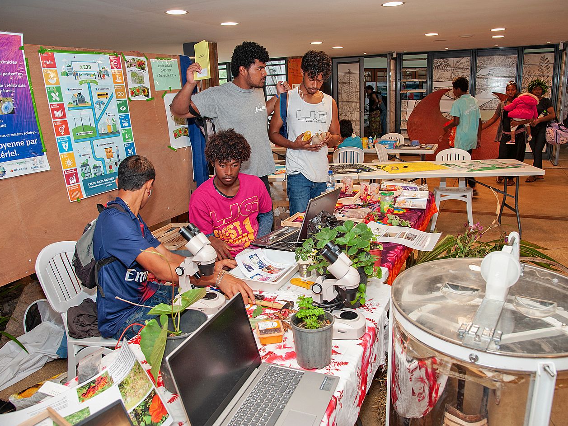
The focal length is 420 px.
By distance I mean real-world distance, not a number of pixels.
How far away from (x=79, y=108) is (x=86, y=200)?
661 mm

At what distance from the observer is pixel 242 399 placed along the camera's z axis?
3.85ft

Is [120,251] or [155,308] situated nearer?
[155,308]

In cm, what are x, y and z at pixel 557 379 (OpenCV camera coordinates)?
(66, 40, 101)

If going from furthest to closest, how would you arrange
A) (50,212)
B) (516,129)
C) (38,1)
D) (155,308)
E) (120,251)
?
(516,129), (38,1), (50,212), (120,251), (155,308)

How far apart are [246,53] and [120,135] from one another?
1.23m

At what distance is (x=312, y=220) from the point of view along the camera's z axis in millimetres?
2167

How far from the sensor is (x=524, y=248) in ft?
9.58

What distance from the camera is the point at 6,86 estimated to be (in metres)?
2.54

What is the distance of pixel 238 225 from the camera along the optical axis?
261 centimetres

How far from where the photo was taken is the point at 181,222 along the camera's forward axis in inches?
177

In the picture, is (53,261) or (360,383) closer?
(360,383)

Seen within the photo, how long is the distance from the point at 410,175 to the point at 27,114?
3451mm

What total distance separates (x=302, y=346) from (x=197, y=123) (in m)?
2.78

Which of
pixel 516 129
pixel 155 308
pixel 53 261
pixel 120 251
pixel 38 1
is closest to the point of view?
pixel 155 308

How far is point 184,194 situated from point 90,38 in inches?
136

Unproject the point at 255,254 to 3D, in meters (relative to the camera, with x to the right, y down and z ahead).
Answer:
(-0.14, 0.21, 2.15)

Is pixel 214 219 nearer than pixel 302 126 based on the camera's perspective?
Yes

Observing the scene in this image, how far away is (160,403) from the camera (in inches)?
45.2

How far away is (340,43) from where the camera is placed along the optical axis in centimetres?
783

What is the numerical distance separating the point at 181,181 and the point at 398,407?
312 cm

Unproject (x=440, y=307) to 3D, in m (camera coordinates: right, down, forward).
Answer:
(0.46, 0.28, 1.24)

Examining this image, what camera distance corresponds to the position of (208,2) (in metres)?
3.86
